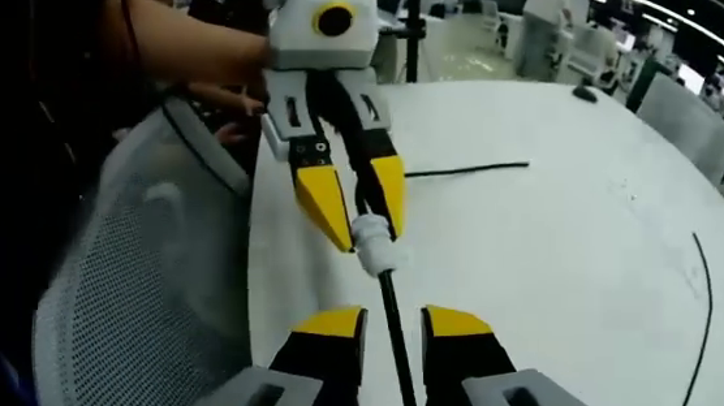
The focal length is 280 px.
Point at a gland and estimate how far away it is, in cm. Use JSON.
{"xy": [375, 238], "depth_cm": 13.8}
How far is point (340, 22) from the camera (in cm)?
16.0
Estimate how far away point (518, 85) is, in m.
0.736
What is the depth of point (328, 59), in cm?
18.1
